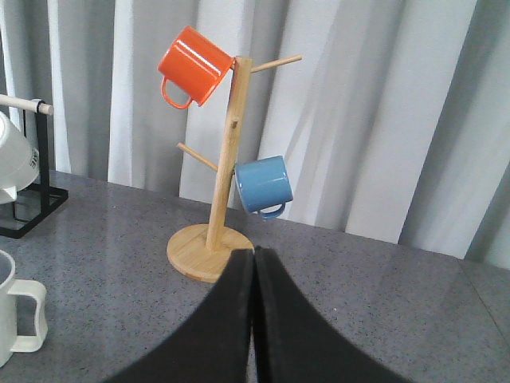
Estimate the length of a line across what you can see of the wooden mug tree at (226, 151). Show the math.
Real span ≈ 29.0 cm
Opposite edges: (194, 277), (250, 58)
Span in the image = √((250 − 194)² + (277 − 58)²) = 226 px
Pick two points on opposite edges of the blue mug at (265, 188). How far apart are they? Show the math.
Real span ≈ 6.8 cm
Opposite edges: (239, 194), (289, 184)
Span in the image = √((289 − 239)² + (194 − 184)²) = 51 px
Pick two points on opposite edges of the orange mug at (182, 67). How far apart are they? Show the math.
Real span ≈ 6.8 cm
Opposite edges: (165, 54), (213, 89)
Span in the image = √((213 − 165)² + (89 − 54)²) = 59 px
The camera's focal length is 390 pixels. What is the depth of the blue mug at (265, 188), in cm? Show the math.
Distance from the camera = focal length × real span ÷ span in the image = 390 × 6.8 ÷ 51 = 52.0 cm
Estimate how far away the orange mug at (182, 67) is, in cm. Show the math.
Distance from the camera = focal length × real span ÷ span in the image = 390 × 6.8 ÷ 59 = 44.9 cm
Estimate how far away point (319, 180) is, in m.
0.67
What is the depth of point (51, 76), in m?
0.68
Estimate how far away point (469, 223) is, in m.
0.66
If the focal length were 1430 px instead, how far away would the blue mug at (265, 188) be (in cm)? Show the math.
Distance from the camera = focal length × real span ÷ span in the image = 1430 × 6.8 ÷ 51 = 190.7 cm
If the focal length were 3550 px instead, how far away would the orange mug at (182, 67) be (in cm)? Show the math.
Distance from the camera = focal length × real span ÷ span in the image = 3550 × 6.8 ÷ 59 = 409.2 cm
